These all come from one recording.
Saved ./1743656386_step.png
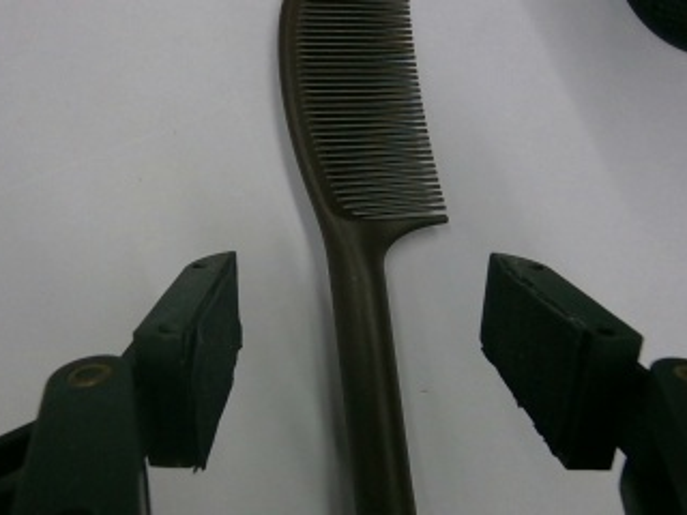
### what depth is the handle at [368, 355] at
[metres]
0.153 m

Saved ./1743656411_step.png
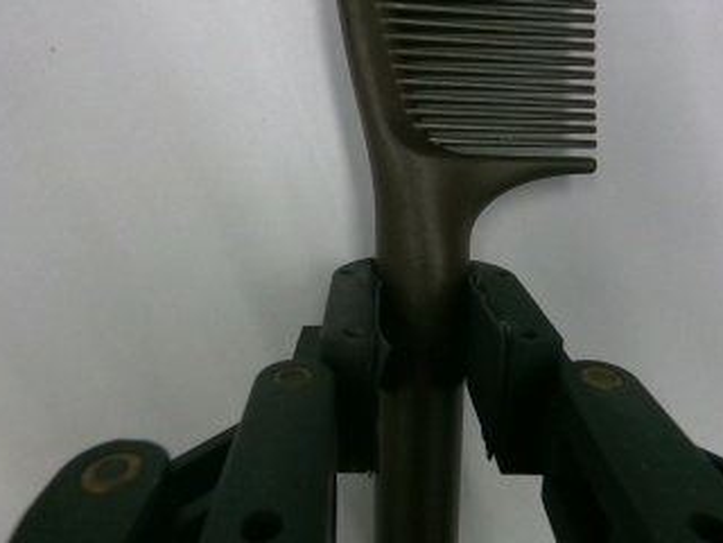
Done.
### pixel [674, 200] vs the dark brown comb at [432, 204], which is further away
pixel [674, 200]

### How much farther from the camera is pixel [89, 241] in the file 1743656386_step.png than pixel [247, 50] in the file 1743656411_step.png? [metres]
0.057 m

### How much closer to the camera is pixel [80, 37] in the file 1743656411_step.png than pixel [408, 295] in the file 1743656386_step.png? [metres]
0.073 m

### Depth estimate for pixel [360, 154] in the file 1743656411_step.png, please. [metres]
0.102 m

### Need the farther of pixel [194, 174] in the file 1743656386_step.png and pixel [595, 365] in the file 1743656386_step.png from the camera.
pixel [194, 174] in the file 1743656386_step.png

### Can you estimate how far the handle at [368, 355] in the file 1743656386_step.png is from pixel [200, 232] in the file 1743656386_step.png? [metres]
0.071 m

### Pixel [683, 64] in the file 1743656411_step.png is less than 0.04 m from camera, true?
no

